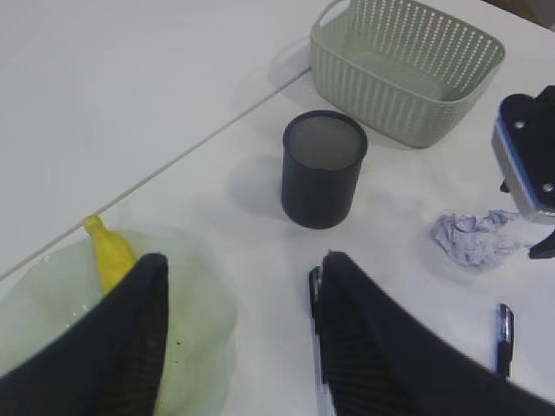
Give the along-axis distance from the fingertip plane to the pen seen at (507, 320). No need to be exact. ~28 cm
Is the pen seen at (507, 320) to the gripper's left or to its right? Right
